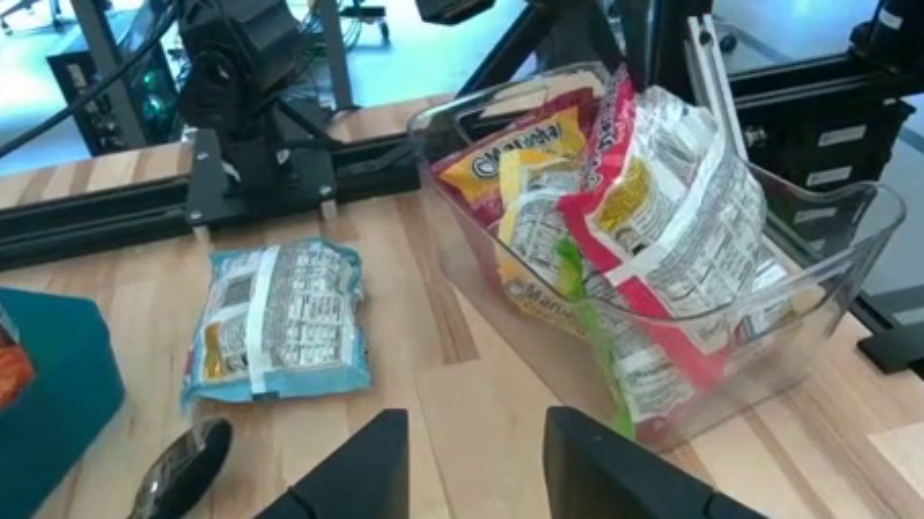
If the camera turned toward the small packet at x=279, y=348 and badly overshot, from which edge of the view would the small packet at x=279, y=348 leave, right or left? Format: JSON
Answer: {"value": "right"}
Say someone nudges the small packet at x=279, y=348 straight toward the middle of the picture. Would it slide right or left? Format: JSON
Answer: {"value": "right"}
